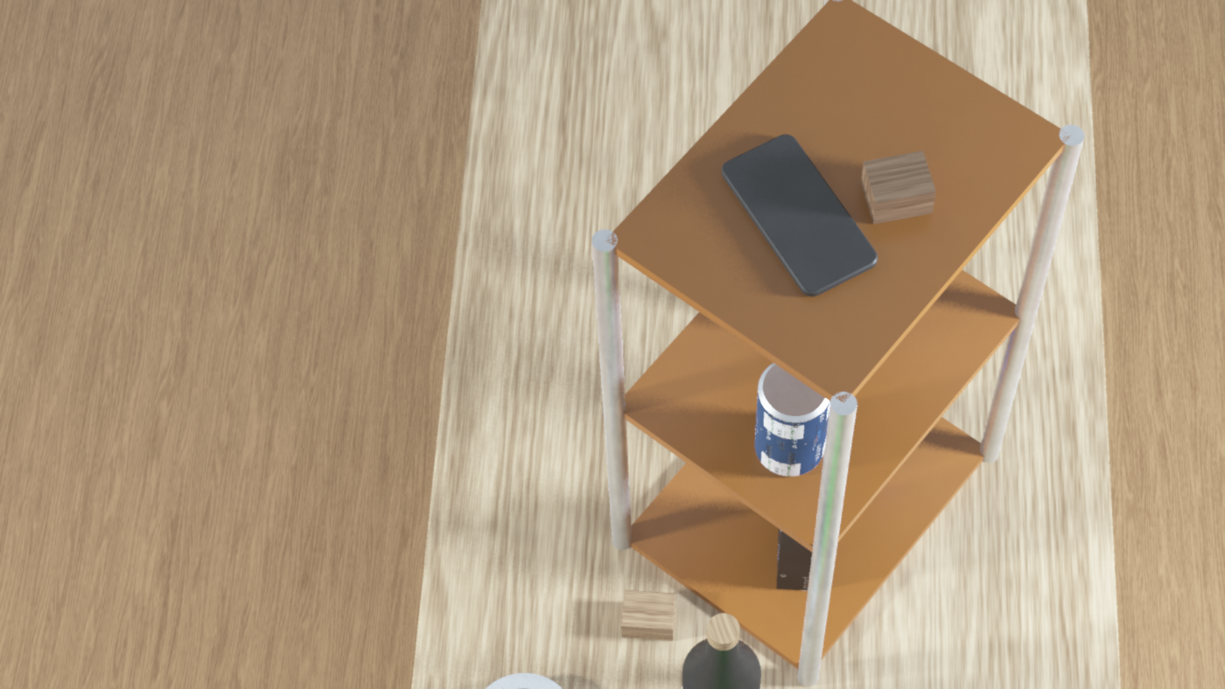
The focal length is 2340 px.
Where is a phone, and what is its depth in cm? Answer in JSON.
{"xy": [799, 215], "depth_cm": 196.8}
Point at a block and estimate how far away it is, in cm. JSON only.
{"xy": [648, 615], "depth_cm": 244.3}
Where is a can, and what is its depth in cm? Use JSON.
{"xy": [789, 423], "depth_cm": 210.0}
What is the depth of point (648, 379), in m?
2.254
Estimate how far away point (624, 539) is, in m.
2.495
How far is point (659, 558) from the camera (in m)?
2.498
